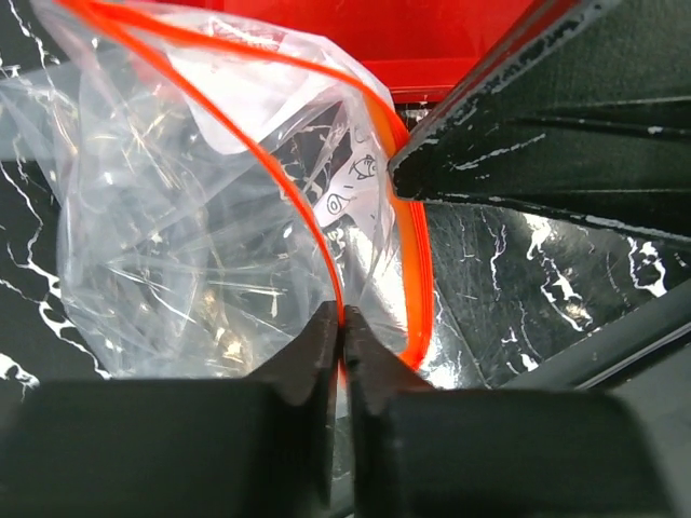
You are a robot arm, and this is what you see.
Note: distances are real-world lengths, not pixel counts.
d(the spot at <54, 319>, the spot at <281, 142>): 0.178 m
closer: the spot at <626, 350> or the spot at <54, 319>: the spot at <54, 319>
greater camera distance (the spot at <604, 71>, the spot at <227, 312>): the spot at <227, 312>
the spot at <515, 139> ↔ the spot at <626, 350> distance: 0.280 m
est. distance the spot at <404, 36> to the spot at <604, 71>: 0.216 m
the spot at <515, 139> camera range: 0.088 m
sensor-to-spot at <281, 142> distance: 0.259 m
